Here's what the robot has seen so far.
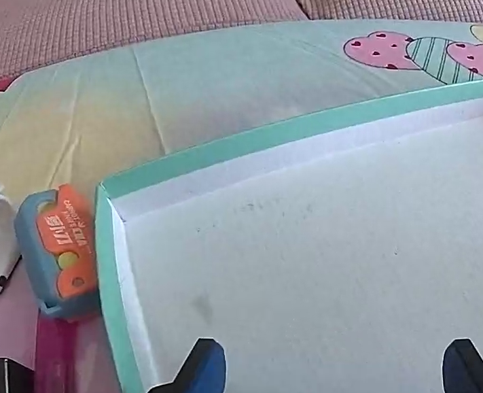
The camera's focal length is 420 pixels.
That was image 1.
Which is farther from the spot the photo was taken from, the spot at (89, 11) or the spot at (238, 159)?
The spot at (89, 11).
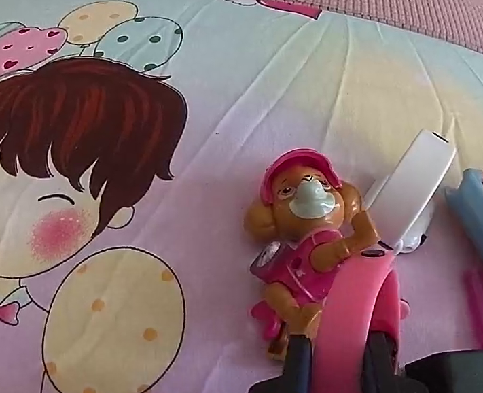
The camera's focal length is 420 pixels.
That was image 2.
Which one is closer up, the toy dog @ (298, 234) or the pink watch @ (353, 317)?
The pink watch.
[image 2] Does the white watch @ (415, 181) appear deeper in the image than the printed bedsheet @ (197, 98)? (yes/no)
No.
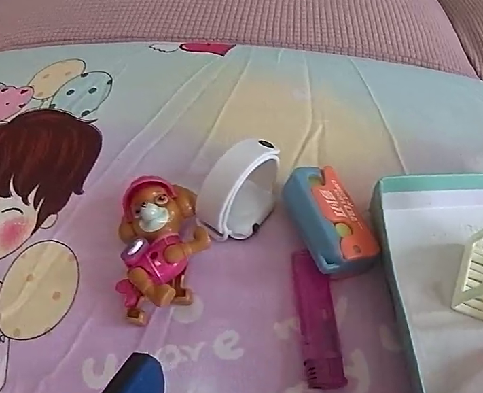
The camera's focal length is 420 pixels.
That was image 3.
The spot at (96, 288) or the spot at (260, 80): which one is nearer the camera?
The spot at (96, 288).
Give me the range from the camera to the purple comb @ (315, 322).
About 211 mm.
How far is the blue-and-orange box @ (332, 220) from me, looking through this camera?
About 227 mm.
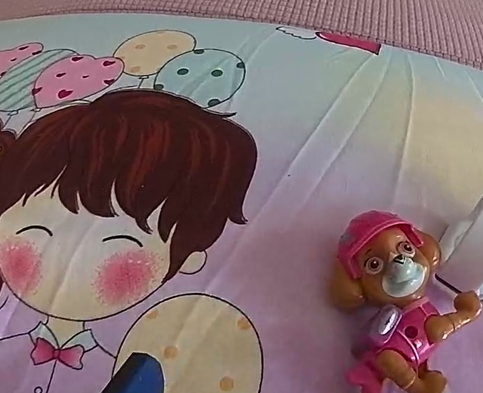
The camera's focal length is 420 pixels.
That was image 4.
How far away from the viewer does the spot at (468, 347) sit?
About 152 mm.
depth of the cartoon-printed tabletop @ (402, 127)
About 234 mm.
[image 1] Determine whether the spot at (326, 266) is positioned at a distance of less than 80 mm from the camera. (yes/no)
No.
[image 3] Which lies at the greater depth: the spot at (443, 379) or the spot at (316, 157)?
The spot at (316, 157).
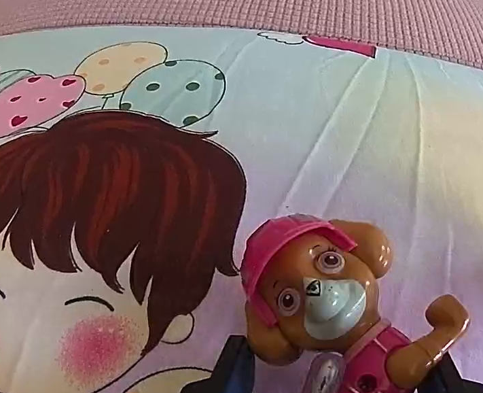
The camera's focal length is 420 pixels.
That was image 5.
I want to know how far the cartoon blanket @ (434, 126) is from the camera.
About 208 mm.
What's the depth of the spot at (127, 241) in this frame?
About 156 mm.
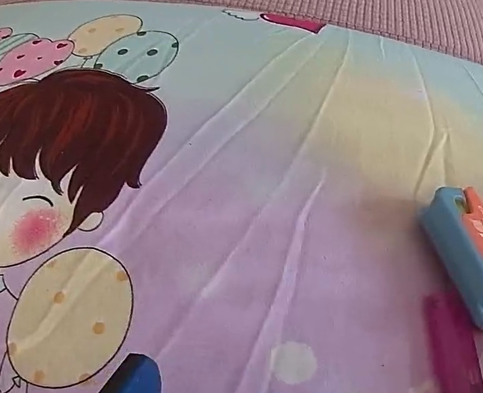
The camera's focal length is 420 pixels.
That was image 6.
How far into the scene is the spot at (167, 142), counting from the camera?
About 221 mm.
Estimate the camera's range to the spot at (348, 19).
About 346 mm.
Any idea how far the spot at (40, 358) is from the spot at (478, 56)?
About 412 mm.
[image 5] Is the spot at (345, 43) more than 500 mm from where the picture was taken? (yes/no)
No.
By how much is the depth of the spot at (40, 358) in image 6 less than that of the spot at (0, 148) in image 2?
42 mm.
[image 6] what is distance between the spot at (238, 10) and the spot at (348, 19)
About 100 mm.
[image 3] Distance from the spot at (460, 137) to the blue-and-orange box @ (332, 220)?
About 155 mm.
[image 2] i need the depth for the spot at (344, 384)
About 107 mm.
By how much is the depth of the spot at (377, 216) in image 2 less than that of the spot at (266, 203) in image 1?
42 mm.
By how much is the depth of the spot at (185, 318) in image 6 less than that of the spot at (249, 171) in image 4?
42 mm.
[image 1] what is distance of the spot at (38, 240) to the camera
About 181 mm.
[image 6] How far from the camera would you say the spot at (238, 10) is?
About 326 mm.
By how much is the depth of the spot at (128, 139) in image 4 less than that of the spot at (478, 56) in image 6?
116 mm.
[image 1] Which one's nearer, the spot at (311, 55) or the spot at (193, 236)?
The spot at (193, 236).
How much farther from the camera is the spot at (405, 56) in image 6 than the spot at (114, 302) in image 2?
125 mm.
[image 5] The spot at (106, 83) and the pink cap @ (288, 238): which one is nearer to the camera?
The pink cap @ (288, 238).
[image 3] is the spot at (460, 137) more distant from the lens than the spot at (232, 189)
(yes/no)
Yes.
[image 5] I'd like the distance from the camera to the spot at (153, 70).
About 236 mm.
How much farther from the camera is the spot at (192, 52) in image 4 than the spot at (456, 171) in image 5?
92 mm.
